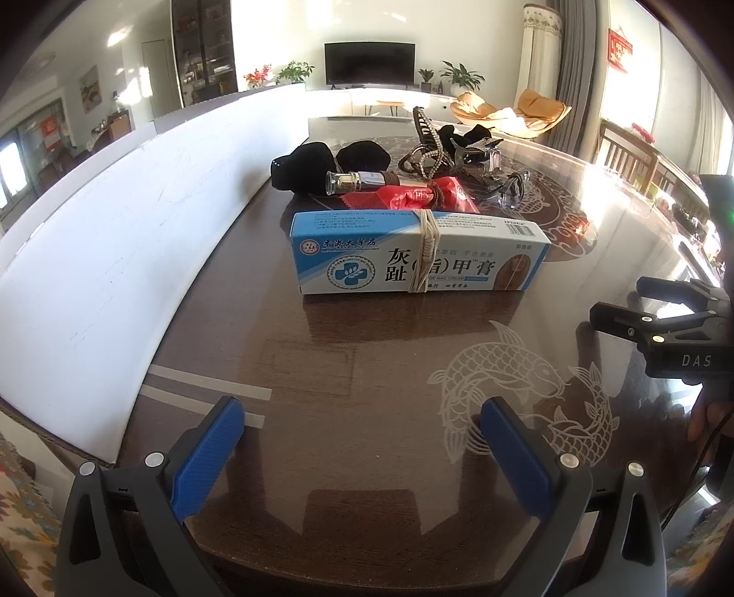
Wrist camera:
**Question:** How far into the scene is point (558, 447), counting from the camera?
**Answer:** Its depth is about 9.7 centimeters.

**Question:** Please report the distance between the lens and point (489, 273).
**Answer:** The camera is 14.6 centimeters from point (489, 273).

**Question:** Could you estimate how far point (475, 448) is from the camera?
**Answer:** Approximately 10.2 centimeters.

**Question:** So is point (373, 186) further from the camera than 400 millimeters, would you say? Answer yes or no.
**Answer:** No

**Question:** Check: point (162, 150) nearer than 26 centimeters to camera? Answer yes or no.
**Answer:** Yes

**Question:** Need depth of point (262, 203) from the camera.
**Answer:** Around 23.6 centimeters.

